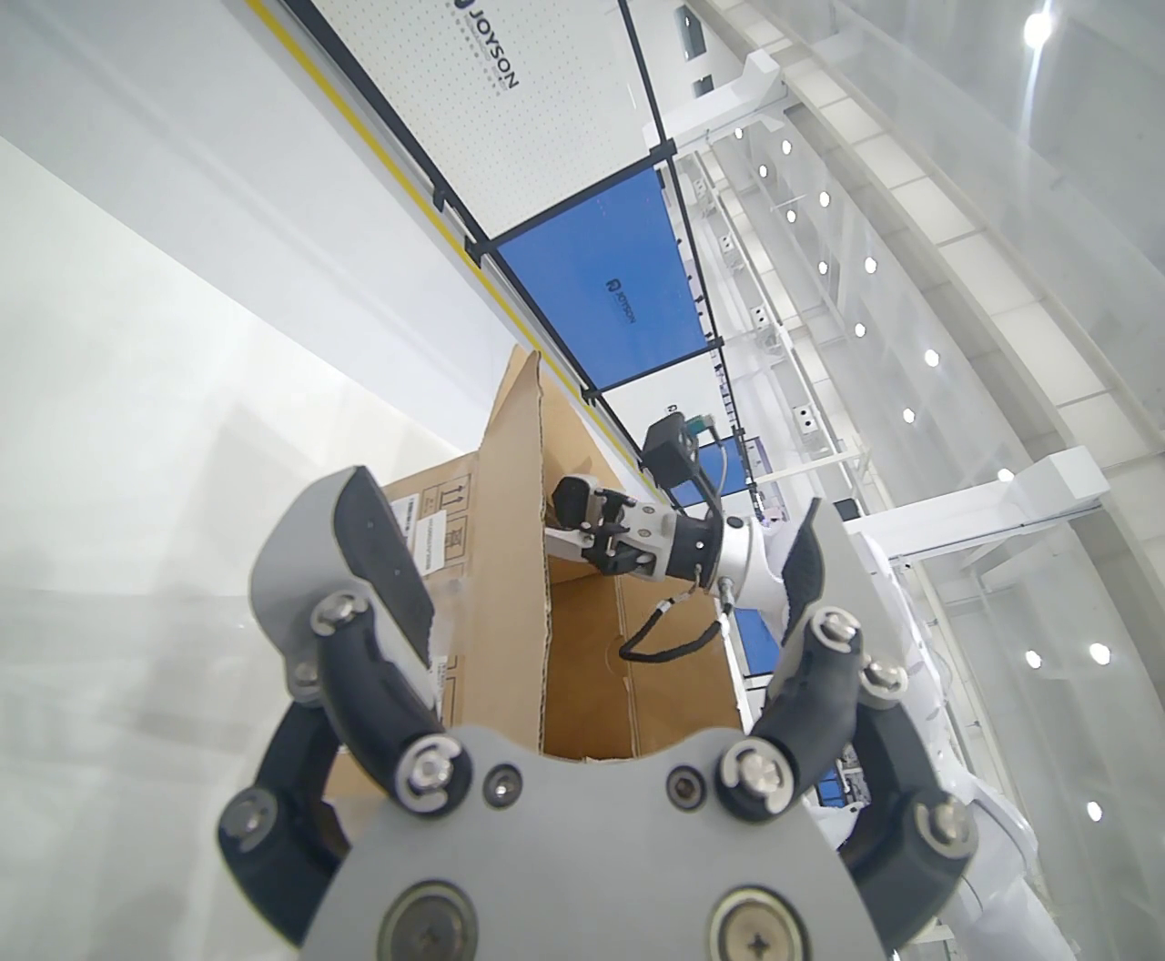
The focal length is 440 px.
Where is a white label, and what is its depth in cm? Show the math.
Pixel: (430, 529)
Opposite edges: (428, 574), (431, 515)
Size in pixels = sqrt((431 - 428)^2 + (574 - 515)^2) = 59 px
Real size ≈ 4.7 cm
Distance from the camera = focal length * real size / size in pixels = 440 * 4.7 / 59 = 35.1 cm
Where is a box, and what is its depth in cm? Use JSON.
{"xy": [531, 635], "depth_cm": 18.8}
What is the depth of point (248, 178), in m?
1.136
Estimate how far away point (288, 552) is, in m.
0.082
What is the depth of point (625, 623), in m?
0.555
